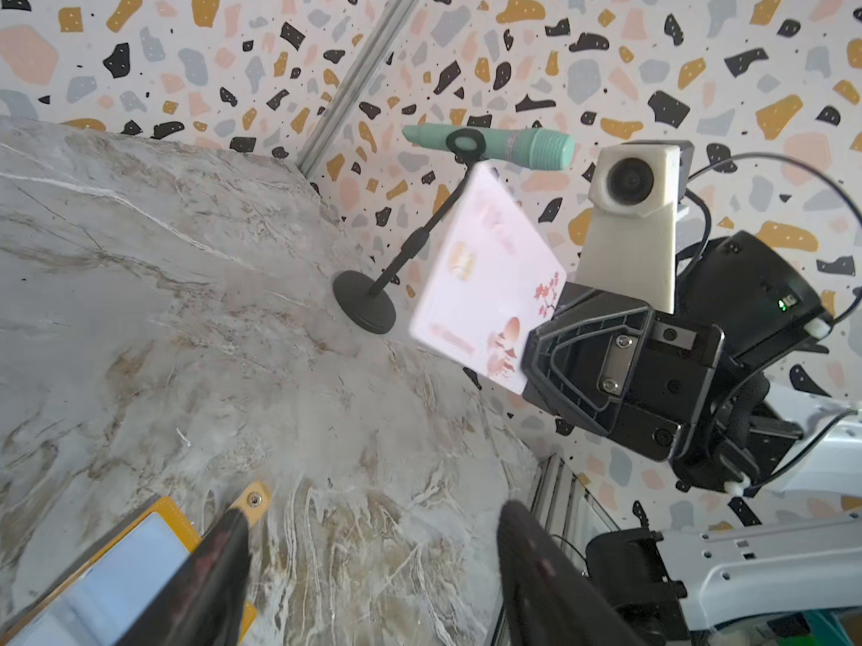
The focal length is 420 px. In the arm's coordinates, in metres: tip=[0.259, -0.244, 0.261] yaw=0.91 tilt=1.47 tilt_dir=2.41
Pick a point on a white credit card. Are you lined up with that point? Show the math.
White credit card: pixel (487, 277)
Going straight down, the gripper lands: below the picture
Offset right in the picture ≈ 0.022 m
Offset up in the picture ≈ 0.070 m
Picture right, in the arm's axes = (cos(yaw), sin(yaw)) = (cos(0.91), sin(0.91)) = (0.614, 0.790)
Picture up, in the arm's axes = (-sin(yaw), cos(yaw)) = (-0.790, 0.614)
Move = offset right · picture right + offset up · picture up = 0.022 · (0.614, 0.790) + 0.070 · (-0.790, 0.614) = (-0.042, 0.060) m
Goal = tip + move = (0.259, -0.244) + (-0.042, 0.060) = (0.217, -0.184) m
Length of the move = √((-0.042)² + 0.060²) = 0.073 m
Lined up (within 0.02 m)? 0.073 ≥ 0.02, so no
